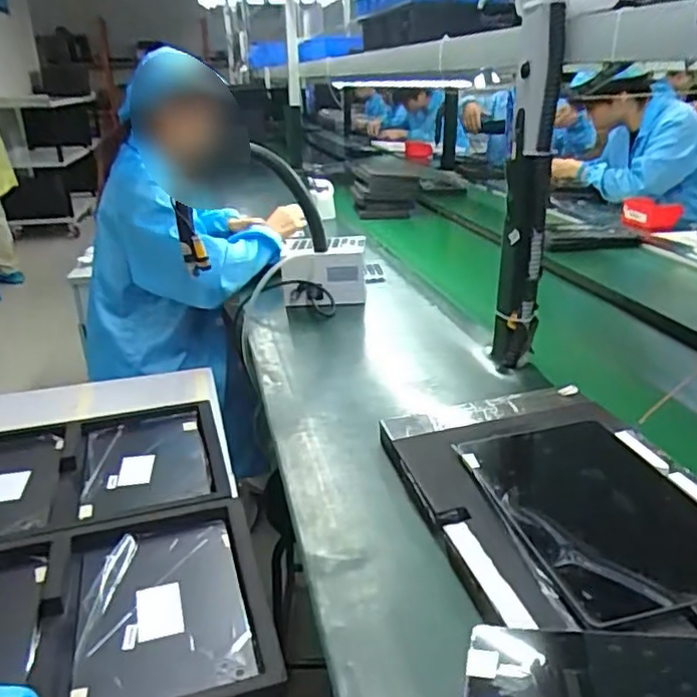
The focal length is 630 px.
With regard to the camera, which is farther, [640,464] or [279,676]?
[640,464]

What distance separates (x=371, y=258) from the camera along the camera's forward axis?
138.5 cm

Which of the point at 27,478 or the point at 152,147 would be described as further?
the point at 152,147

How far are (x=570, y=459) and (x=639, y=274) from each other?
3.126 feet

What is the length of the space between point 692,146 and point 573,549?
1.767 m

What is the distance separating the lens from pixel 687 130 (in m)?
1.857

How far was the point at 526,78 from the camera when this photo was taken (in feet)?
2.461

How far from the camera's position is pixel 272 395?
0.879 meters

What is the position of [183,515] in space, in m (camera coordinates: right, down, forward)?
(-0.206, 0.208, 0.788)

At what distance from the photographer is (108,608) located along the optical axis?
0.658 metres

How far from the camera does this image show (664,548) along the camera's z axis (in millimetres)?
512

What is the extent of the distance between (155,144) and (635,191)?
132.9 cm

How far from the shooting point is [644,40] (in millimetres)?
663

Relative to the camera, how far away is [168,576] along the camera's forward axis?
2.291 feet

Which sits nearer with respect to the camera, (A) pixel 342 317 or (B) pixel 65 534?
(B) pixel 65 534

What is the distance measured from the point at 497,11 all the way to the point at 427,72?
167mm

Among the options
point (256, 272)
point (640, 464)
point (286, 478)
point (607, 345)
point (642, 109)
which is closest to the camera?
point (640, 464)

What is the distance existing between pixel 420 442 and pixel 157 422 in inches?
19.02

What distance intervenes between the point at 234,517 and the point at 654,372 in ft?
2.333

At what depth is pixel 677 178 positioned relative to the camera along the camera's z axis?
188.0 cm

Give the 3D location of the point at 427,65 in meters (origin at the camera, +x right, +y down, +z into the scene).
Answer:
(0.136, -0.488, 1.093)

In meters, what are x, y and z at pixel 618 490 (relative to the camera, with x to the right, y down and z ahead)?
(0.251, 0.132, 0.589)

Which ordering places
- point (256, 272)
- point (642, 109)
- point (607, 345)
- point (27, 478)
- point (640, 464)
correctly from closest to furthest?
point (640, 464) → point (27, 478) → point (607, 345) → point (256, 272) → point (642, 109)
